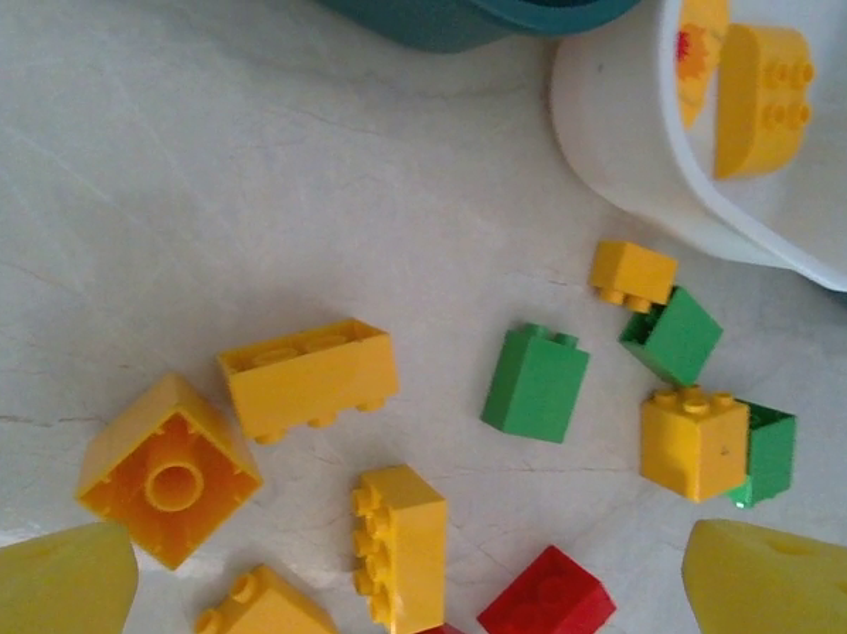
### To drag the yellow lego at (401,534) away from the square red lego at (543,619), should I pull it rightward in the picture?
No

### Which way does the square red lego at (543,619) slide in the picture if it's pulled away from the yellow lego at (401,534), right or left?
Right

